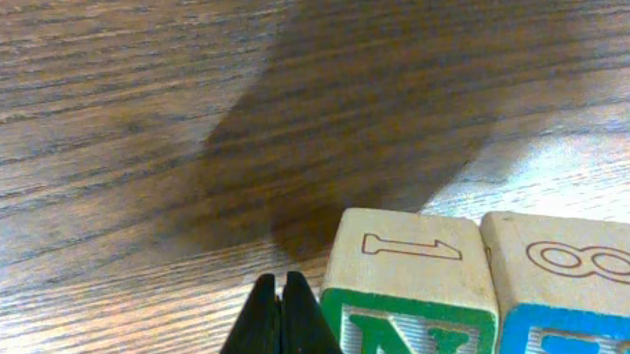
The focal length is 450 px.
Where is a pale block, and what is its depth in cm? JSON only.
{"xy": [410, 300], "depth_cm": 7.5}
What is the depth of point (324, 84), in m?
0.095
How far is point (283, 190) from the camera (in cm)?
10.0
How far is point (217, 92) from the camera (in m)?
0.088
